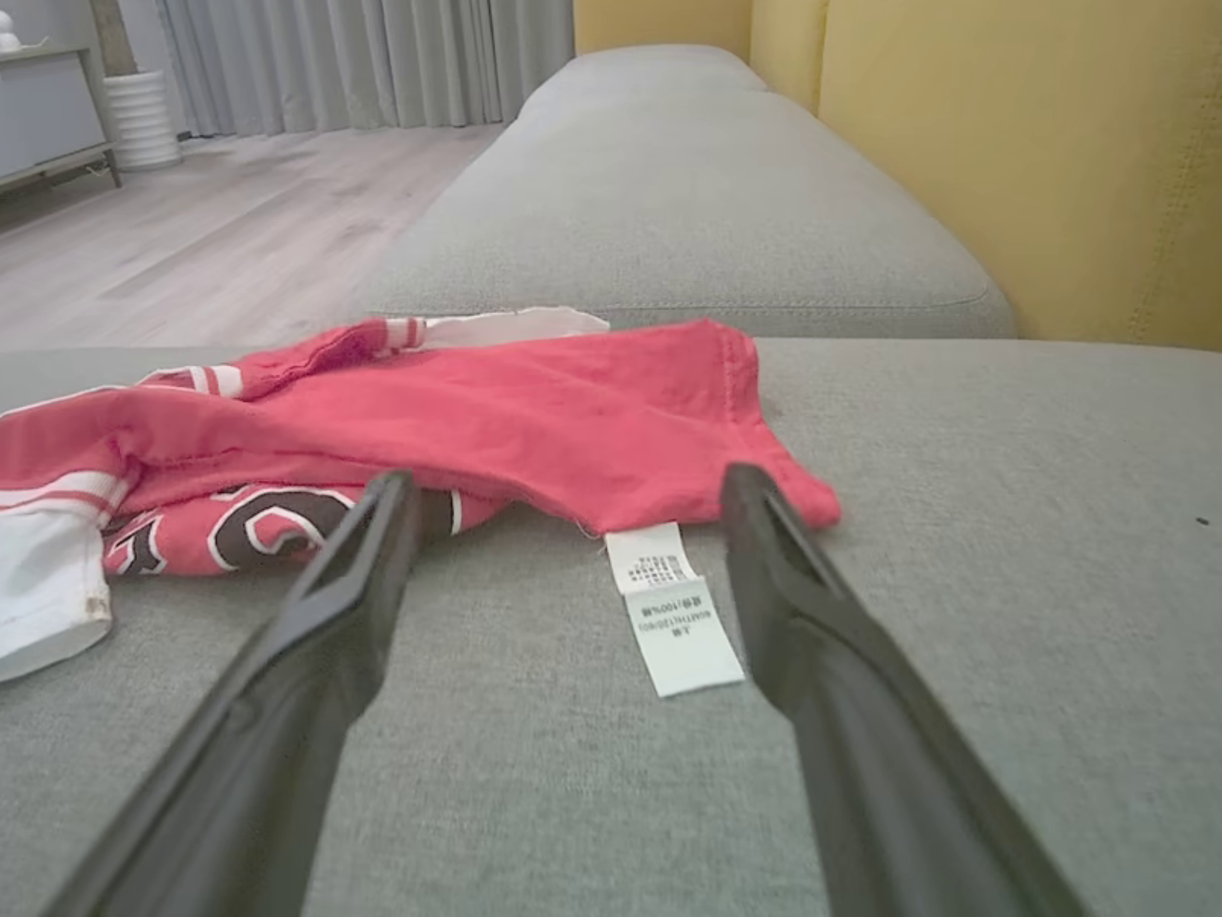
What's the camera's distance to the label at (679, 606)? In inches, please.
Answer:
8.8
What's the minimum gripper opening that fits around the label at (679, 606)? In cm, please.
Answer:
2.7
